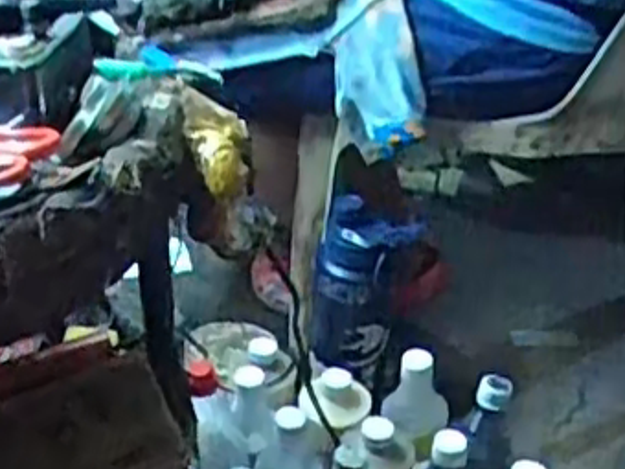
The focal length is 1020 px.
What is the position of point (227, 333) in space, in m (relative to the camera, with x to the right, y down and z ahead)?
(-0.101, 0.117, 1.197)

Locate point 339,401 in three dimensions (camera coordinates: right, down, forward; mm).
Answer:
(27, 169, 1034)

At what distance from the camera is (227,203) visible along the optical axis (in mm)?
653

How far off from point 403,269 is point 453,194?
2.238ft

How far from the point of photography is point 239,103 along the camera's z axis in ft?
3.580

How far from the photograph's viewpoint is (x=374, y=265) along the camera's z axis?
107.7cm

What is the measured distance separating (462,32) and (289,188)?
0.285 metres

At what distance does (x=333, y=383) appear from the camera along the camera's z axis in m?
1.026

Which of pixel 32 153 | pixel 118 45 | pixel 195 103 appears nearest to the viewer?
pixel 32 153

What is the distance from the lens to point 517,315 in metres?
1.366

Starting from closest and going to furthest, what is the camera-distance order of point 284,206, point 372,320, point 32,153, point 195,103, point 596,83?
1. point 32,153
2. point 195,103
3. point 596,83
4. point 372,320
5. point 284,206

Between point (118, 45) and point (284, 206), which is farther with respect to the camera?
point (284, 206)

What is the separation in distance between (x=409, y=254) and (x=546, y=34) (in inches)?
10.63

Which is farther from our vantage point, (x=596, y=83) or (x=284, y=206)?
(x=284, y=206)

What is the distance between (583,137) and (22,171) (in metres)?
0.666

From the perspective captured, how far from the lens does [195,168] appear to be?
0.645 meters

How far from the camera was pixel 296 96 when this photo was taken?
1.048m

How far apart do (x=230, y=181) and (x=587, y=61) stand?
47.3 cm

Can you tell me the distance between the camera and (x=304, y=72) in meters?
1.010

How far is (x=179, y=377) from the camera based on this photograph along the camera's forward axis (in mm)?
808

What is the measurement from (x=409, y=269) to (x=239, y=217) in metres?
0.483

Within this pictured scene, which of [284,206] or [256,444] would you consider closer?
[256,444]

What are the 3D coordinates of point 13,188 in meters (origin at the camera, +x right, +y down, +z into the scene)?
(-0.160, -0.025, 0.538)
